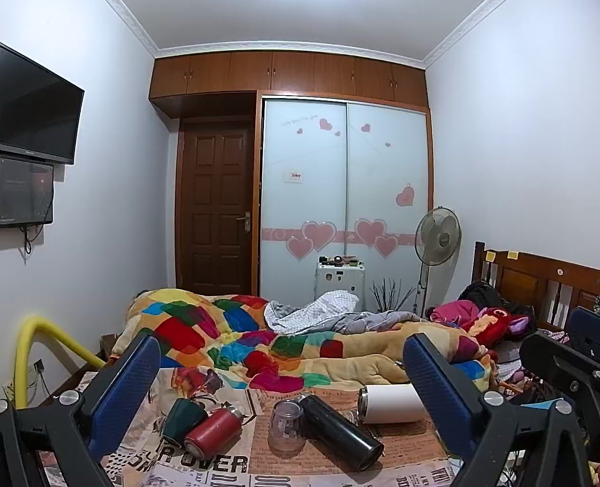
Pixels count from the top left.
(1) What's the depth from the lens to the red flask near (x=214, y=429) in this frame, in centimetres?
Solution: Roughly 43.0cm from the viewpoint.
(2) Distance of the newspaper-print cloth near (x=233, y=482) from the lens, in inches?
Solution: Maybe 13.8in.
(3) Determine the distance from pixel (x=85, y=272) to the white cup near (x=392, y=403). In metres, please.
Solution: approx 1.795m
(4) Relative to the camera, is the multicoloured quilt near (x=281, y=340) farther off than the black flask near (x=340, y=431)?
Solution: yes
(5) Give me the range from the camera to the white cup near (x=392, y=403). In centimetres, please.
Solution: Close to 49.0cm.
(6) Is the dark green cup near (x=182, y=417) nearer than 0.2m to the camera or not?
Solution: no
